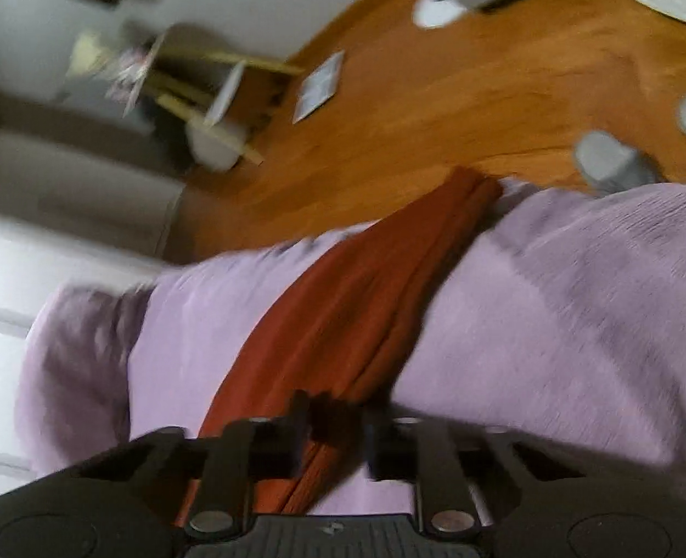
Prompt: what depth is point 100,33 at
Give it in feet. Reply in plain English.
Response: From where the picture was taken, point 100,33 is about 5 ft away.

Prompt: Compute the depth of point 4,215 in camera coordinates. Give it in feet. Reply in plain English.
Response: Point 4,215 sits 8 ft from the camera.

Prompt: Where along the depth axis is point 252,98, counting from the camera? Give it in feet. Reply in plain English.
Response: By my estimate, point 252,98 is 6 ft from the camera.

